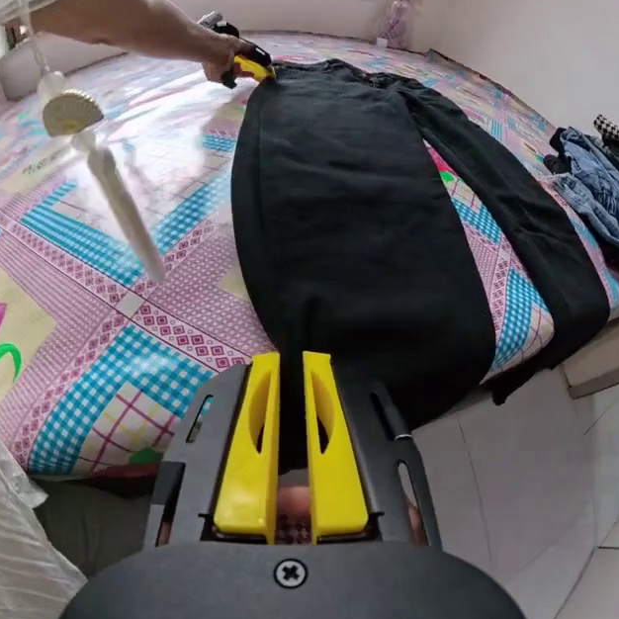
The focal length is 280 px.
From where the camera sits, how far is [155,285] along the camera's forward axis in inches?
8.58

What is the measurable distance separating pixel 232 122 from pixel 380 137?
238mm

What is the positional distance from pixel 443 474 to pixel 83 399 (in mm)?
1124

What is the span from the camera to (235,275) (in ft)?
0.759

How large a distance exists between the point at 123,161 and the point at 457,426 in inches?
50.17

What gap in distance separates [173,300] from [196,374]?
2.72 inches

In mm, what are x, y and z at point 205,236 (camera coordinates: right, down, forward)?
(-97, -71, 253)

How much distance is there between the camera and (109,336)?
0.188m

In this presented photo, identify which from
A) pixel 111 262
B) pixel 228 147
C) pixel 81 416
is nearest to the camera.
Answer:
pixel 81 416

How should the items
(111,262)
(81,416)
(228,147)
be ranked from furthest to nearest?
(228,147) > (111,262) > (81,416)

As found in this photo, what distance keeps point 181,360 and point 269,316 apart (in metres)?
0.073

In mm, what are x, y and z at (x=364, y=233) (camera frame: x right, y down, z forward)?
(54, -76, 272)

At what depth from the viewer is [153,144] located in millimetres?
360

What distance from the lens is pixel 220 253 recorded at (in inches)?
9.55

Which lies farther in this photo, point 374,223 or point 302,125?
point 302,125

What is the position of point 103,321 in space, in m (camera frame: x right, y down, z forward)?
(-0.170, 0.003, 0.194)

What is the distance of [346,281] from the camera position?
0.780ft

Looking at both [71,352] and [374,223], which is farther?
[374,223]

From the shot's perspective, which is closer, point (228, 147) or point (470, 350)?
point (470, 350)

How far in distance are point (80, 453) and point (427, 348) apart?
0.289 m

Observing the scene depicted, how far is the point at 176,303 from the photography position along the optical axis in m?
0.212

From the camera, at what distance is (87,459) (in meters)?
0.146

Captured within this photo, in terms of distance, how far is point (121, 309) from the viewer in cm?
20.3
